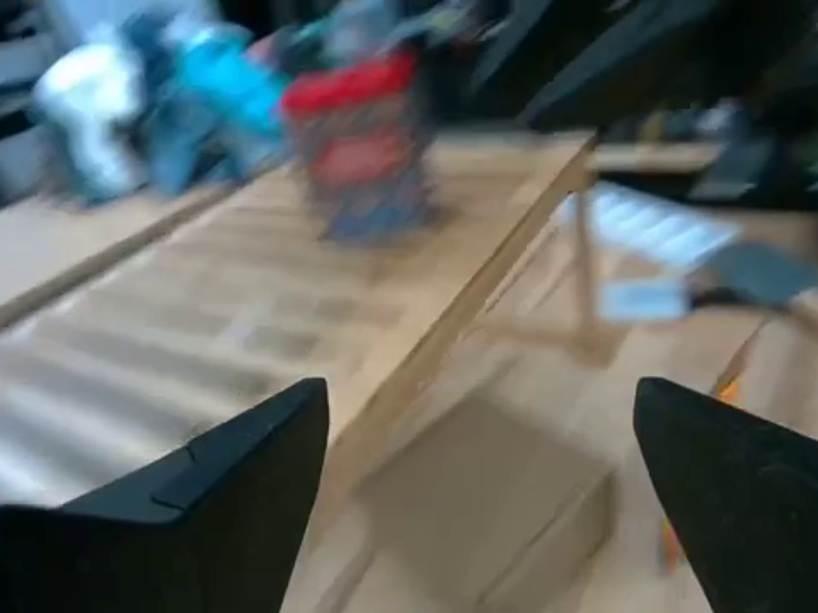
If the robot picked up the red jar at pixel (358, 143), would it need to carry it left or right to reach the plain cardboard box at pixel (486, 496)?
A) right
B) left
A) right
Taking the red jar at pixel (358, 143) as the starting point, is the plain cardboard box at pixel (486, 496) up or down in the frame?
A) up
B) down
B) down
